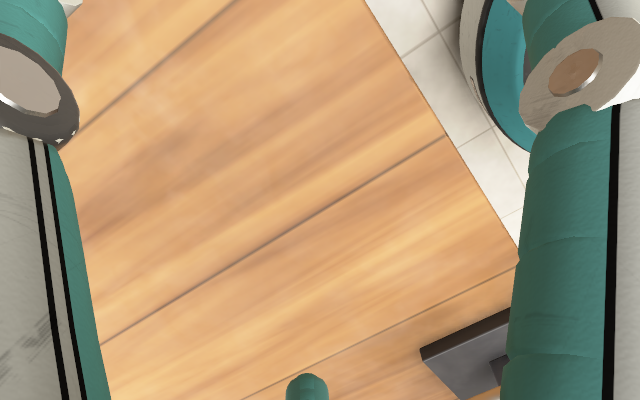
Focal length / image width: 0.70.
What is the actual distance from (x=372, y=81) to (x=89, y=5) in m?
0.159

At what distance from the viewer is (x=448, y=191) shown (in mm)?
318

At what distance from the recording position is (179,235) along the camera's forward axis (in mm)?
329

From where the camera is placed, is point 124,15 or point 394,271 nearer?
point 124,15

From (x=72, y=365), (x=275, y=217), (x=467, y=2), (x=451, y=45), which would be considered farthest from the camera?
(x=451, y=45)

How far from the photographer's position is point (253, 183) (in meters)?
0.307

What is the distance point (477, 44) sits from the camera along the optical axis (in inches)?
34.76

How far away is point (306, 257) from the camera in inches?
13.67

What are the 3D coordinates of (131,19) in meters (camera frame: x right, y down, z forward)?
(-0.101, -0.097, 0.244)

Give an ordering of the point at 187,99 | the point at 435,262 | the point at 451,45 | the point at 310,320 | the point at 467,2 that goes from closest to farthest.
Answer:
1. the point at 187,99
2. the point at 435,262
3. the point at 310,320
4. the point at 467,2
5. the point at 451,45

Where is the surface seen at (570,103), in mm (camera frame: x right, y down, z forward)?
(32, -12, 59)

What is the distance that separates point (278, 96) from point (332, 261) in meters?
0.139

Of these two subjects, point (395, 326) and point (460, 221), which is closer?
point (460, 221)

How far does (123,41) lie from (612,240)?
26.3 centimetres

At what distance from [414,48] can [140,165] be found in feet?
2.947

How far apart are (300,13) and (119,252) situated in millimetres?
215

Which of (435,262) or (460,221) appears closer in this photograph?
(460,221)

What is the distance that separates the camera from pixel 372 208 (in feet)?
1.062

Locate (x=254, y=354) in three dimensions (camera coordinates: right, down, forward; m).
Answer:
(-0.059, 0.139, 0.411)

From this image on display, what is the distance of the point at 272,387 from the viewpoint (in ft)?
1.446

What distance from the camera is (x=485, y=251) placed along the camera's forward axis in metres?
0.352

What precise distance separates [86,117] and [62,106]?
24.0 centimetres

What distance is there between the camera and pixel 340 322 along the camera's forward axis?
39.1cm
